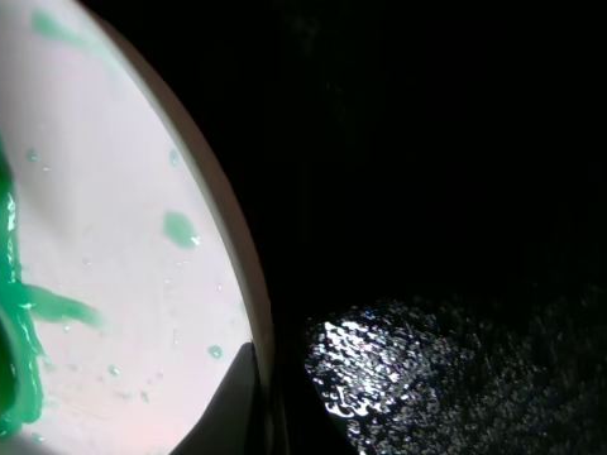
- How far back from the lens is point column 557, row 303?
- 91 mm
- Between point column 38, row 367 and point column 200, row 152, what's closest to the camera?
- point column 200, row 152
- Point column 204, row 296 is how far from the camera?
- 105 mm
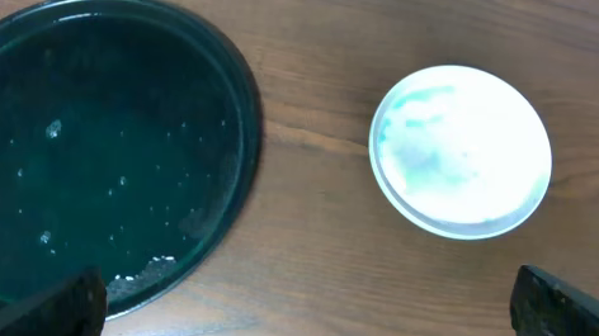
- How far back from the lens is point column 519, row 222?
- 395 mm
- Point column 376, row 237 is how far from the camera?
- 419 mm
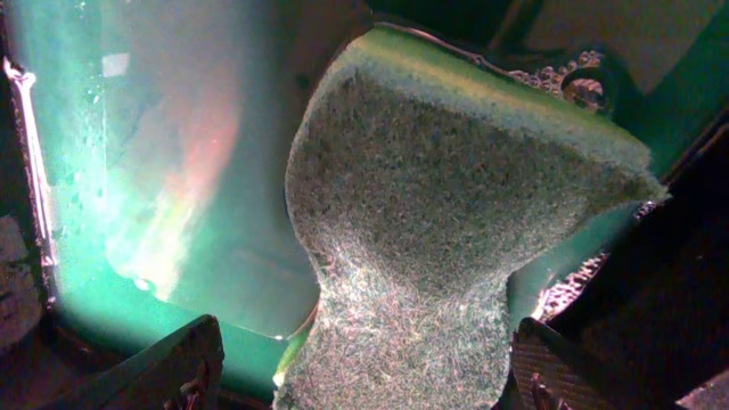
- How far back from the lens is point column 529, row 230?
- 75 mm
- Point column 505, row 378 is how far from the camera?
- 104 mm
